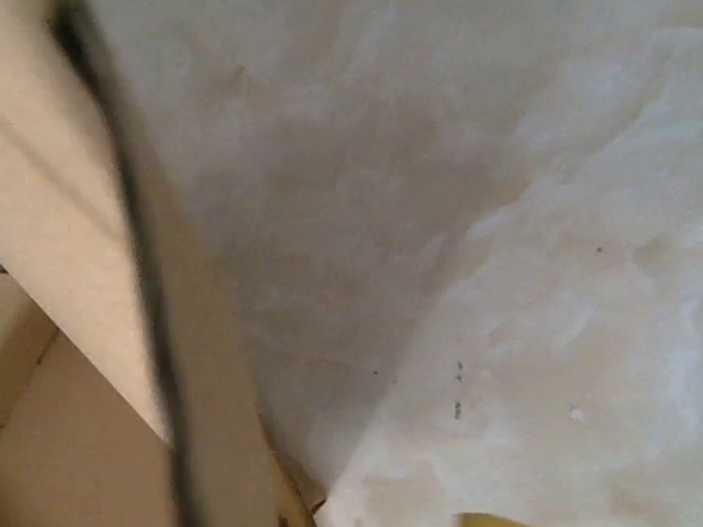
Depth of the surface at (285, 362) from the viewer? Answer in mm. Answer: 248
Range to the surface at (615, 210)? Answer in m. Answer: 0.201
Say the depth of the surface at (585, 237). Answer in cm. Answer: 20.4
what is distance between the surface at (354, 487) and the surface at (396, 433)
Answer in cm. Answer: 2.9
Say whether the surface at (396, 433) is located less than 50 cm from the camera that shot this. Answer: yes
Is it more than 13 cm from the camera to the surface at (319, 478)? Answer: yes
